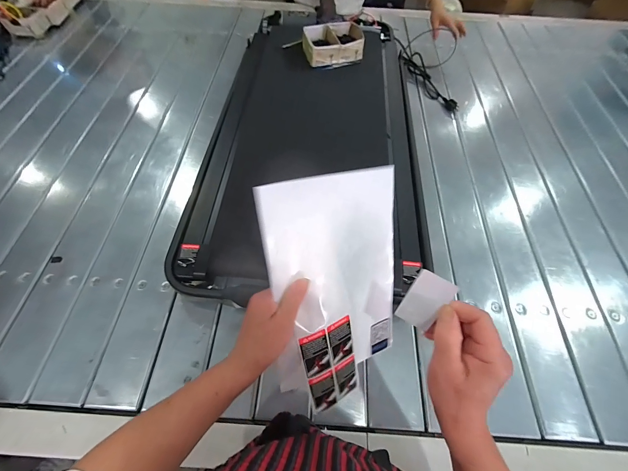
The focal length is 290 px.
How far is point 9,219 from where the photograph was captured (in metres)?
0.726

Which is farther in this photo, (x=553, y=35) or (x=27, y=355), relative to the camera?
(x=553, y=35)

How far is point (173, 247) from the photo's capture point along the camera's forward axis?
0.617 metres

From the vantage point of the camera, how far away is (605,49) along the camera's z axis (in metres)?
1.193

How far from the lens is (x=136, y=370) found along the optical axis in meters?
0.545

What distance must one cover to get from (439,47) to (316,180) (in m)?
1.239

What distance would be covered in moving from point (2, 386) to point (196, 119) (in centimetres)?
78.3

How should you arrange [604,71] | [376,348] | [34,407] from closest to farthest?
[376,348], [34,407], [604,71]

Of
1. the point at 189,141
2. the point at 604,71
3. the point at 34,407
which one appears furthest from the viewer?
the point at 604,71

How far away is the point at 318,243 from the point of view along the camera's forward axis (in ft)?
1.078

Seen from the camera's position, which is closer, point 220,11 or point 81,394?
point 81,394

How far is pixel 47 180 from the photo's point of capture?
0.802 m

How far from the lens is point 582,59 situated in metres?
1.262

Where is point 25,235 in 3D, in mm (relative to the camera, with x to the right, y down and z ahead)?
(-683, 0, 698)

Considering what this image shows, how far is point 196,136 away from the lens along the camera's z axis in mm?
903

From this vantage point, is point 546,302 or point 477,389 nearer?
point 477,389

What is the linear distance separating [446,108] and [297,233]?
0.911 meters

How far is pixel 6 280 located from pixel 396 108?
104.1 cm

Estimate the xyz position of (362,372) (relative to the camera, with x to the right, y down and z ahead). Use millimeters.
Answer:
(92, 258, 545)

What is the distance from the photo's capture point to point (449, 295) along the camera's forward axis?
261mm

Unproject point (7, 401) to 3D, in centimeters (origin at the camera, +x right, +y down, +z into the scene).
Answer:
(-54.0, 29.3, 51.6)

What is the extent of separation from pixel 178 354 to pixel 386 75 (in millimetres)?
956

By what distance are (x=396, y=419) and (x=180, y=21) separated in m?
1.647
